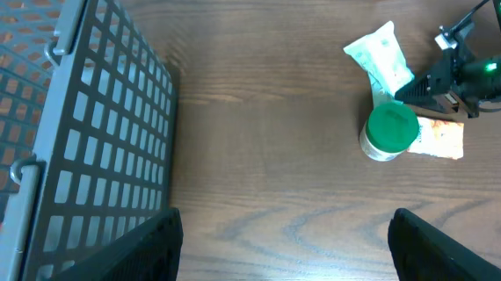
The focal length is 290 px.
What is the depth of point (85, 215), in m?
0.248
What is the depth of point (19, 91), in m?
0.427
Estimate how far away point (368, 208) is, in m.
0.425
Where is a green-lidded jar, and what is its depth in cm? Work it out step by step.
Pixel: (391, 127)
Endpoints: (371, 114), (405, 149)
Apparent size = sqrt((405 - 371)^2 + (149 - 114)^2) = 49 px
Actual size: about 6.2 cm
Depth = focal length * actual size / apparent size = 290 * 6.2 / 49 = 36.7 cm
